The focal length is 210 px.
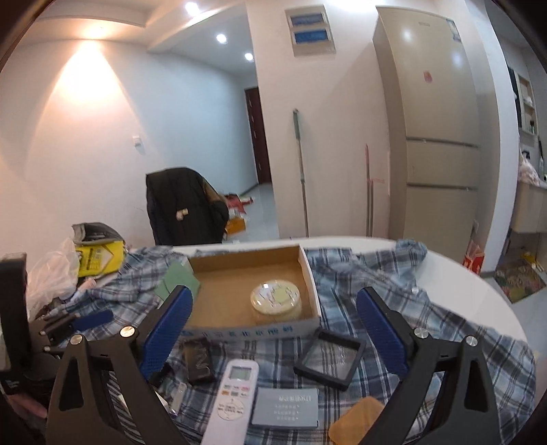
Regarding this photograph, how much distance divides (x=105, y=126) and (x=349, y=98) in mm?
2035

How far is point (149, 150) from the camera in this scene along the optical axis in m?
1.825

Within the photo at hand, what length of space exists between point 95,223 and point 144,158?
1561 mm

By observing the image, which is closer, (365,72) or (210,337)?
(210,337)

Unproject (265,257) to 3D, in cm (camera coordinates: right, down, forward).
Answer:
(-1.4, 5.8, 41.3)

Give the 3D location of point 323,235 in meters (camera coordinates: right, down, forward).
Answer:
(0.426, 0.059, 1.707)

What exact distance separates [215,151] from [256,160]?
1.488 metres

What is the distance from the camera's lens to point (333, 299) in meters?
0.315

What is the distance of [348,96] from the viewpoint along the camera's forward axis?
1220mm

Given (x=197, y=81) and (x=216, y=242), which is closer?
(x=216, y=242)

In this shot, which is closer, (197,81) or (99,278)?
(99,278)

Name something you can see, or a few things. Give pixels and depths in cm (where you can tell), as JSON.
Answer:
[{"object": "plaid-covered tabletop", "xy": [479, 281]}, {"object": "white remote control", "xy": [232, 397], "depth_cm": 16.6}, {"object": "dark small box", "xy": [200, 359], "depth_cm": 21.8}, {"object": "cardboard box", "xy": [310, 285], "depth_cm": 30.8}, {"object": "grey card", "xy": [285, 407], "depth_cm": 15.2}, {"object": "green card", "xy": [178, 279], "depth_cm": 34.3}]

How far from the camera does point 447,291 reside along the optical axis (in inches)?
10.28

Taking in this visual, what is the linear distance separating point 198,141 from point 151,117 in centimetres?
87.0

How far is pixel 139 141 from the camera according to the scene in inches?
65.94

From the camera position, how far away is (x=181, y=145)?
2290mm

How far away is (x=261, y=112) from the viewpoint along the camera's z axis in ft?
12.743

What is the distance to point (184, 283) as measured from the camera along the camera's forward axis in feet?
1.131
